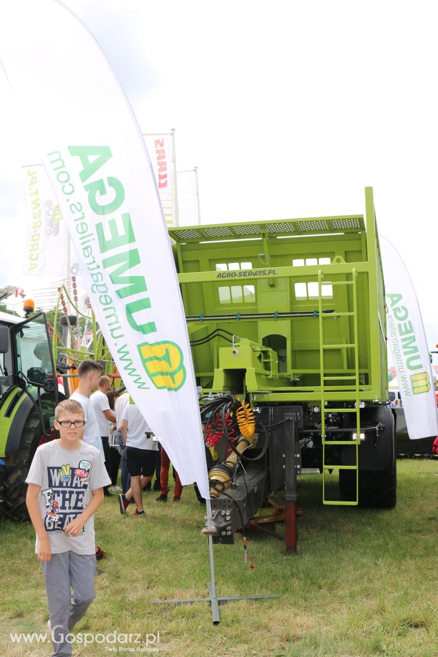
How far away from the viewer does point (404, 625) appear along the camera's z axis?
13.3ft

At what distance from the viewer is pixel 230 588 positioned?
478cm

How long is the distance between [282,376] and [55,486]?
12.2 ft

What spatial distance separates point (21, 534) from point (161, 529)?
143 cm

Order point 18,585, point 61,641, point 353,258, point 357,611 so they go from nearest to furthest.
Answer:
point 61,641 < point 357,611 < point 18,585 < point 353,258

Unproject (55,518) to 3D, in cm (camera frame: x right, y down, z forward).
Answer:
(-85, 99, 332)

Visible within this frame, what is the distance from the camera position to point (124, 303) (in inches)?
167

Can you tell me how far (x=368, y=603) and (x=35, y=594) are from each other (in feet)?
7.87

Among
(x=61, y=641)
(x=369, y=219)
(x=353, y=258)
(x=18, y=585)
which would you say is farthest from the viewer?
(x=353, y=258)

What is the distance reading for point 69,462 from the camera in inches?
134

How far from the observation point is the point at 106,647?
381cm

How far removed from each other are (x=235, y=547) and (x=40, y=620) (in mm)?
2216

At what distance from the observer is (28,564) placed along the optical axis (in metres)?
5.56

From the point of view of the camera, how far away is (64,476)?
11.1 feet

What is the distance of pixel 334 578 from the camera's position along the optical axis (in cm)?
500

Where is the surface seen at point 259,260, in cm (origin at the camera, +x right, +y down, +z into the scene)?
(46, -78, 733)

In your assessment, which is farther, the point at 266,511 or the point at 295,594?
the point at 266,511

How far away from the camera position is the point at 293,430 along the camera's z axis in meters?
5.73

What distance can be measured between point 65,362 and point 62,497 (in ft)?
27.3

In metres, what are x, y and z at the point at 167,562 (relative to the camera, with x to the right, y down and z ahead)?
(-0.45, 2.03, 5.54)

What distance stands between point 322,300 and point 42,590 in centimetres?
410

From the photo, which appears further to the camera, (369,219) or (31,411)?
(31,411)

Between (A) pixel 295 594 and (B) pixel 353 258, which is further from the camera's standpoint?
(B) pixel 353 258
